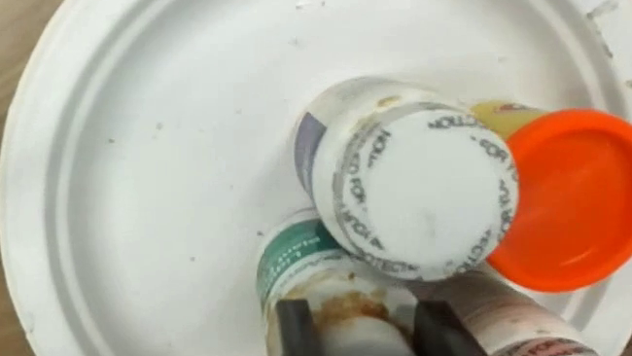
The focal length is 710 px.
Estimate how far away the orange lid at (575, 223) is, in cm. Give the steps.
Physical size ≈ 4.9 cm
Endpoints: (566, 290), (593, 110)
Size in the image = √((593 − 566)² + (290 − 110)²) = 182 px
Depth = focal length × physical size ÷ size in the image = 710 × 4.9 ÷ 182 = 19.1 cm
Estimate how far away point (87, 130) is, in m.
0.22
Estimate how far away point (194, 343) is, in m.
0.26
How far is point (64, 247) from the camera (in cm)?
23.3
